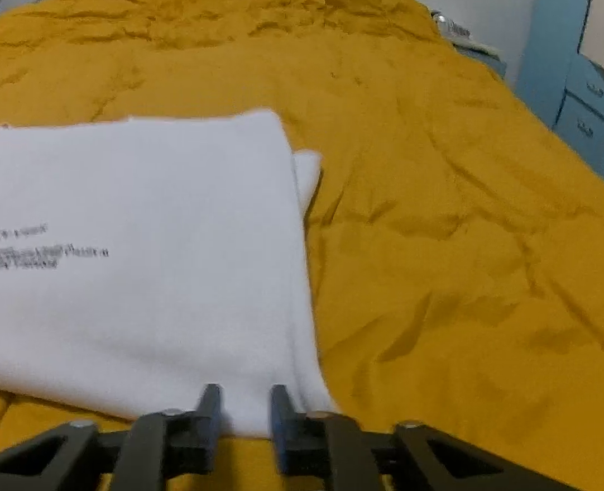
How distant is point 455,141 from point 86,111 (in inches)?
16.42

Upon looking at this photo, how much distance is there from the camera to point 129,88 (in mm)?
495

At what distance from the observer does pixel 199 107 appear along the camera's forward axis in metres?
0.43

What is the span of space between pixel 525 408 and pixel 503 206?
8.01 inches

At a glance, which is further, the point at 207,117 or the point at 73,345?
the point at 207,117

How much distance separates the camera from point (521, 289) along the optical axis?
24.2cm

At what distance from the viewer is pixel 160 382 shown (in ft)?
0.43

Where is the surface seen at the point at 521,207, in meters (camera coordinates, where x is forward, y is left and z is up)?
(0.327, -0.192, 0.038)

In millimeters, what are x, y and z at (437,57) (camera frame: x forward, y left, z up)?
(836, -312, 424)

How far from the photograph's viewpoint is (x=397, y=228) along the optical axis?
11.16 inches

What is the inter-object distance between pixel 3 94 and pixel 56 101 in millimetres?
168

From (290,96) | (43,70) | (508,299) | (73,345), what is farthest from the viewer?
(43,70)

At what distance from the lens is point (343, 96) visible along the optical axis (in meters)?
0.49

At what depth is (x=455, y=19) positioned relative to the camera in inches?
65.62

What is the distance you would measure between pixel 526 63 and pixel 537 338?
2.07m

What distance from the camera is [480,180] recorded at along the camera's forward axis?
1.161 ft

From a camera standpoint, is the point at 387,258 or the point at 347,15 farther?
the point at 347,15

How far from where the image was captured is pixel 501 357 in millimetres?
189

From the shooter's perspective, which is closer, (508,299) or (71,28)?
(508,299)

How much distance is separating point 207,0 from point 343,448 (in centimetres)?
132.6

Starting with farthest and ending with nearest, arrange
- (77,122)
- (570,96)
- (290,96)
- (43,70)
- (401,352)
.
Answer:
(570,96) → (43,70) → (290,96) → (77,122) → (401,352)

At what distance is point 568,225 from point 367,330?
0.827 feet

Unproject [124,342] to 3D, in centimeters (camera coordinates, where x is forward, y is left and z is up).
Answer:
(14.0, 6.5, -3.5)
